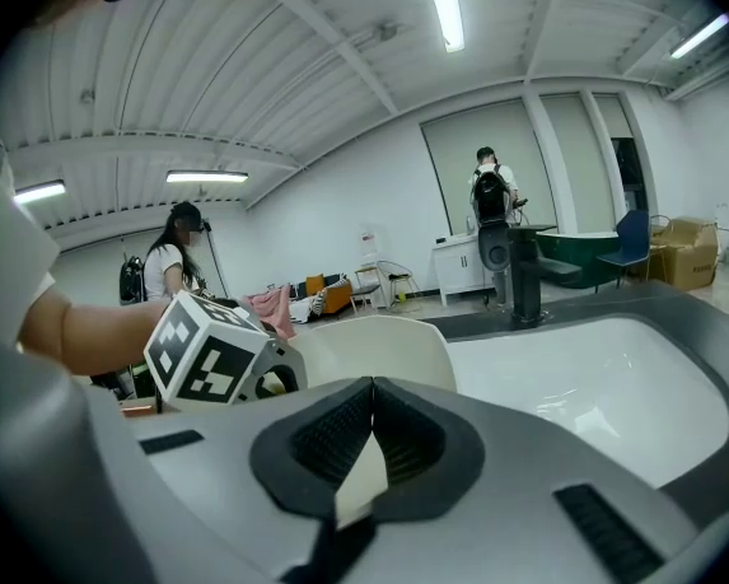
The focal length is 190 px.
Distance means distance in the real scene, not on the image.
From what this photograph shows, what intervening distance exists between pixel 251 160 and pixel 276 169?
1020 mm

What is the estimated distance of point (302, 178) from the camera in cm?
328.6

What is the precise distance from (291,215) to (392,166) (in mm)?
2189

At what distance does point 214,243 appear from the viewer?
350.4cm

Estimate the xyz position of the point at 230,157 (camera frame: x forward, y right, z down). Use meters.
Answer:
(2.010, -1.863, -1.829)

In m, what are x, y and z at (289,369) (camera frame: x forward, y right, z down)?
(0.213, -0.089, 0.092)

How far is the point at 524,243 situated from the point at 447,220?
8.498ft

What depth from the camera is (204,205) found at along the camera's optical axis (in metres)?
3.25

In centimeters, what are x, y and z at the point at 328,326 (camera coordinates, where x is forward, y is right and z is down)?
(35.4, -6.7, 6.4)

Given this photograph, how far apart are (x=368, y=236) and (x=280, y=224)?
7.012 feet

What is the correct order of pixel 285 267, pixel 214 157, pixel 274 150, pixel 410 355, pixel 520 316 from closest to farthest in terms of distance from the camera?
1. pixel 410 355
2. pixel 520 316
3. pixel 214 157
4. pixel 274 150
5. pixel 285 267

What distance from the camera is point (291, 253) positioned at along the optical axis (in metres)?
3.88

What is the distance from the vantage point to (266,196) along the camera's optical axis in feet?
12.41

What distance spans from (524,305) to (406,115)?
3.34 metres

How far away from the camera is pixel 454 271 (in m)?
2.17

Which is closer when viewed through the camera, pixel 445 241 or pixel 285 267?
pixel 445 241

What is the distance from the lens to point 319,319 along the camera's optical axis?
3137 millimetres

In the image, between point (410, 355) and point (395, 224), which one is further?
point (395, 224)

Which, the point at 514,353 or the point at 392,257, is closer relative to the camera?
the point at 514,353

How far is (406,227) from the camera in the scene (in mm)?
2783

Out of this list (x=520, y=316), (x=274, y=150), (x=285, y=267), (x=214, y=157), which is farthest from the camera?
(x=285, y=267)

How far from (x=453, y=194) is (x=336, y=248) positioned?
7.003 ft

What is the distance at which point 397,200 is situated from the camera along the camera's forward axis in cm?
272.0
